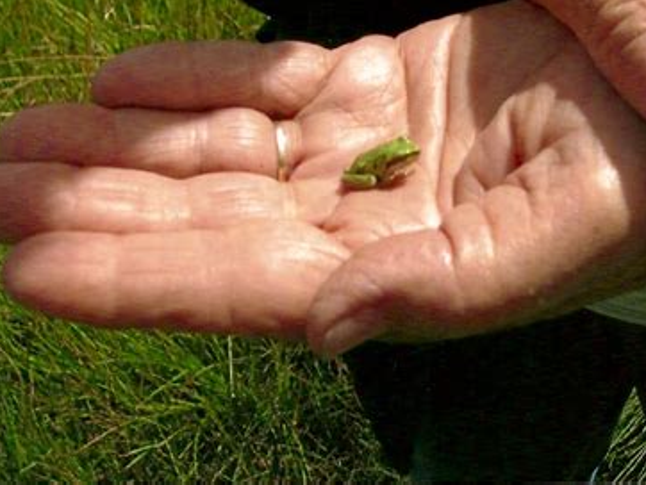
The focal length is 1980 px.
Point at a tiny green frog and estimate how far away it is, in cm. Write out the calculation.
Pixel: (382, 164)
Edge pixels: (343, 182), (418, 147)
Apparent span = sqrt((418 - 343)^2 + (182 - 147)^2) = 83 px
Real span: about 2.1 cm
Depth = focal length * real span / apparent span = 1980 * 2.1 / 83 = 50.1 cm
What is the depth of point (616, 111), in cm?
47.7
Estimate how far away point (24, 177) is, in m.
0.48
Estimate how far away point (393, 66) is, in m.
0.54
